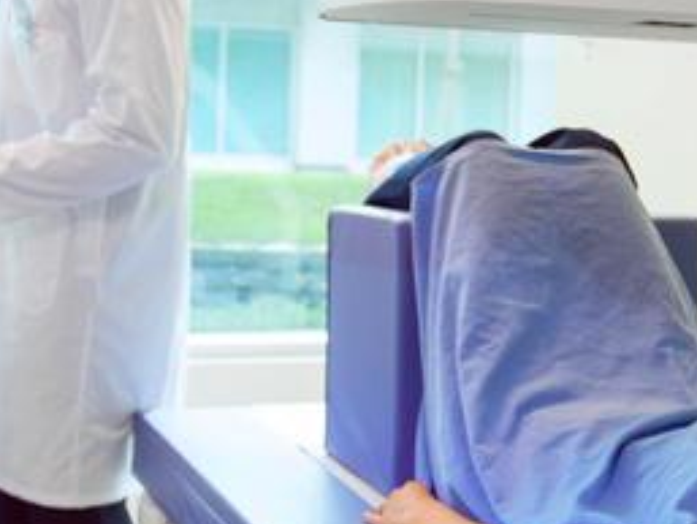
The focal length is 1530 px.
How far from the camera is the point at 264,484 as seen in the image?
6.62ft

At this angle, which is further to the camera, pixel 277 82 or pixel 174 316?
pixel 277 82

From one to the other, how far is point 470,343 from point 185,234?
34.9 inches

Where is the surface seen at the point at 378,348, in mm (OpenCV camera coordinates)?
(41, 118, 2070)

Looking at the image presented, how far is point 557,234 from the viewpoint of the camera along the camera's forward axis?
195cm

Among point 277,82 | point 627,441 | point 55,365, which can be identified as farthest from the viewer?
point 277,82

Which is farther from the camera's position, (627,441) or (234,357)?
(234,357)

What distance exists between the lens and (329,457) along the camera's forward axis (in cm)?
218

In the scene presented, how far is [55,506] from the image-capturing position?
8.14 feet

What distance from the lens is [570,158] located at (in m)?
2.04

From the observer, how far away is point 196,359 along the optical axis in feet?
12.4

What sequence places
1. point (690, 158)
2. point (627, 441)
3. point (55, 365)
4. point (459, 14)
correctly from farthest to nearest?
point (690, 158) > point (55, 365) > point (627, 441) > point (459, 14)

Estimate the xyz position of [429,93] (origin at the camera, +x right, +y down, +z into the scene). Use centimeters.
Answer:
(22, -45, 413)

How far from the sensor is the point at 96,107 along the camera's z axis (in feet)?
7.78

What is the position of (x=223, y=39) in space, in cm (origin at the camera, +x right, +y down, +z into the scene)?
(-31, -56, 389)

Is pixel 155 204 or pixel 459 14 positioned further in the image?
pixel 155 204

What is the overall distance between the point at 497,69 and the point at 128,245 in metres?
1.93

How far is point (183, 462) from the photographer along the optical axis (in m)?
2.16

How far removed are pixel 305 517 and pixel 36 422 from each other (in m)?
0.74

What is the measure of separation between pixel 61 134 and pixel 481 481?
1.04 m

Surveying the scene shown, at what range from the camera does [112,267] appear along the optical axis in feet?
8.12

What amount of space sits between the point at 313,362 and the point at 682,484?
238 cm

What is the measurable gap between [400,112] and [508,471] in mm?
2451
